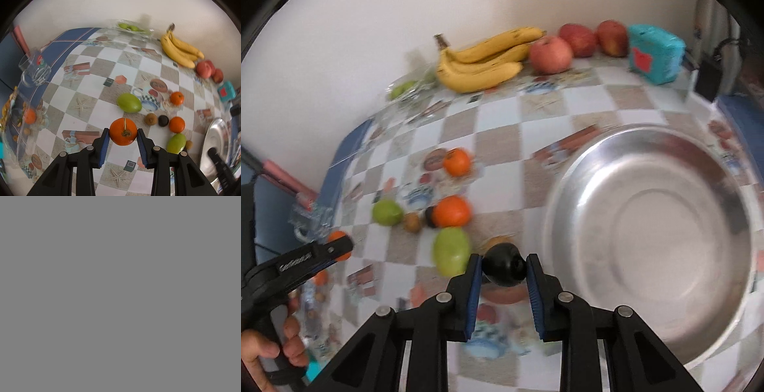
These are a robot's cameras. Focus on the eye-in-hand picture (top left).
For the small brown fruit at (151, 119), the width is 28 millimeters.
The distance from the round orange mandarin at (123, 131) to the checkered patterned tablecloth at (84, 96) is 153 millimeters.
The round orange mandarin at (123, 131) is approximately 36 millimeters in width.
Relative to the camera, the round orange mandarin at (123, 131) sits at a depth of 101 millimeters.
